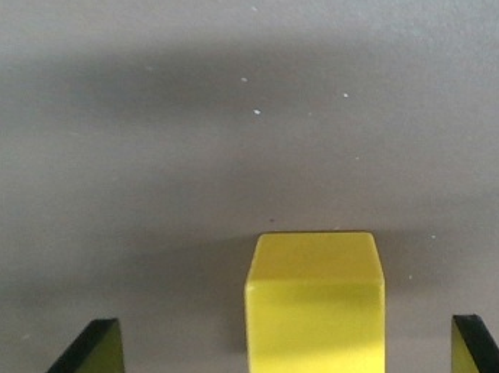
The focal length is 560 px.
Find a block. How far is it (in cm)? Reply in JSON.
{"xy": [316, 284], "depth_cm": 20.3}
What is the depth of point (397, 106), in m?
0.237
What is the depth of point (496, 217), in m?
0.247
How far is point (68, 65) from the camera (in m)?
0.233
